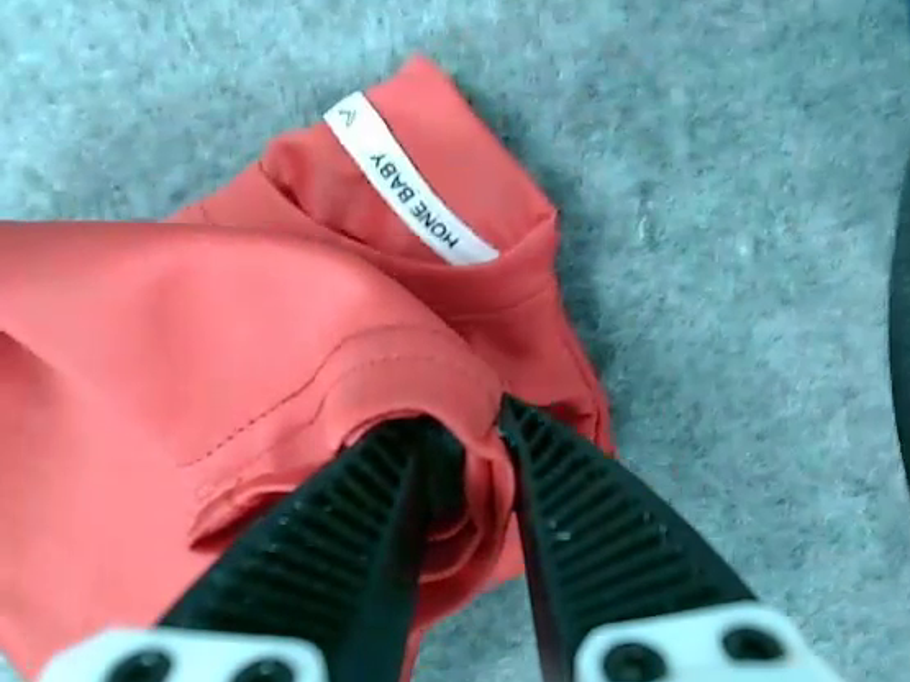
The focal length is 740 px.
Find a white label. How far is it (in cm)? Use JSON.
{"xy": [410, 197], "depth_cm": 17.4}
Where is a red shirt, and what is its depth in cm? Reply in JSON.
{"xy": [197, 335], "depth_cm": 14.3}
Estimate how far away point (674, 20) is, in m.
0.198
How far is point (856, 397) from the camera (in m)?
0.216
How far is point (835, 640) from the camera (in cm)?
22.5
